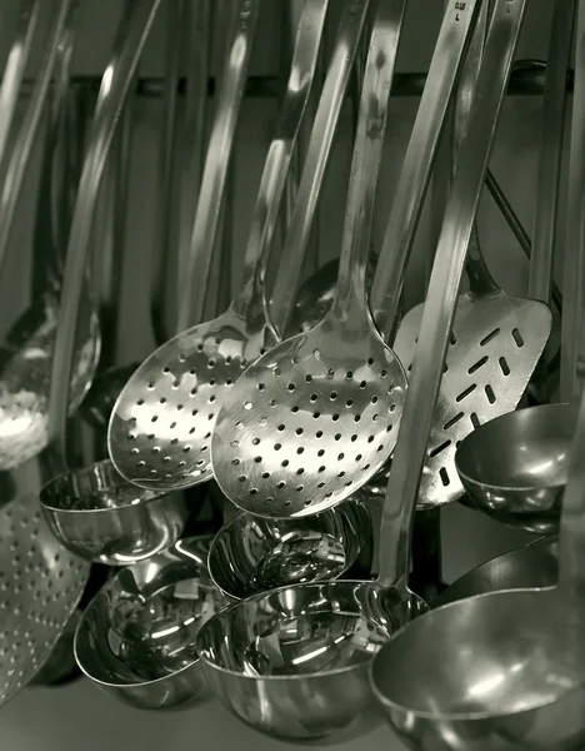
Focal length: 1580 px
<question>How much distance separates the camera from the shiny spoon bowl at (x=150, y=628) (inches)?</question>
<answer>Approx. 28.1in</answer>
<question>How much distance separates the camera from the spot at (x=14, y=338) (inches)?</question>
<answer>Approx. 31.1in</answer>
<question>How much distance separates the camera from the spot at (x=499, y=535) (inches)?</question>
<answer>Approx. 28.0in</answer>
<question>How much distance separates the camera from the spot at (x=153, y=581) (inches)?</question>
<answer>Approx. 28.8in</answer>
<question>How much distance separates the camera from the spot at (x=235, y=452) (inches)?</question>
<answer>Approx. 24.8in</answer>
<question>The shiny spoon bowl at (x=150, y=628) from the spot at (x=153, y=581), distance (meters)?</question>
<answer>Approx. 0.026m</answer>
